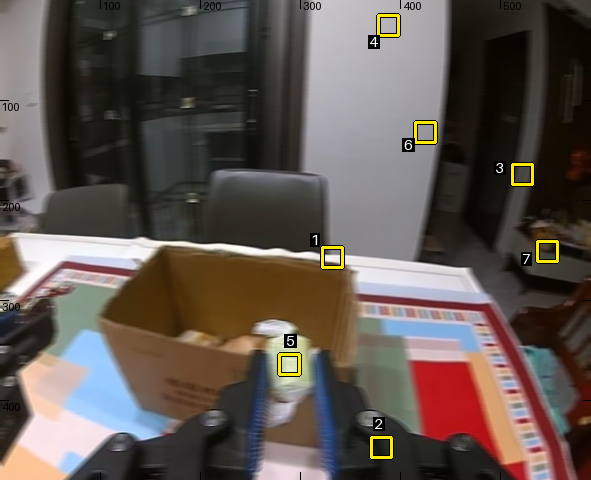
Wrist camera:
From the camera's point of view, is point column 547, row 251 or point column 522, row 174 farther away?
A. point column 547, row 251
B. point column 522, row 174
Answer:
B. point column 522, row 174
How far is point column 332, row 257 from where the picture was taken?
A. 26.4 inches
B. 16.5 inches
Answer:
A. 26.4 inches
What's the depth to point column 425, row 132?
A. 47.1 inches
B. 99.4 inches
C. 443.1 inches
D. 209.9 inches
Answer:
A. 47.1 inches
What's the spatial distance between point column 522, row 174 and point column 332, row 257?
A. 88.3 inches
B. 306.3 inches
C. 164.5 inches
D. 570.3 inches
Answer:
A. 88.3 inches
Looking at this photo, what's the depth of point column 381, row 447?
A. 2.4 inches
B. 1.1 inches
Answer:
A. 2.4 inches
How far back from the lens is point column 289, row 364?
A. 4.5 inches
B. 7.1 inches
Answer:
A. 4.5 inches
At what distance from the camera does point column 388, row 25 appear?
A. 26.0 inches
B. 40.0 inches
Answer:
B. 40.0 inches
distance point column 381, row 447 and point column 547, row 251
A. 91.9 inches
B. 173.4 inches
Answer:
A. 91.9 inches
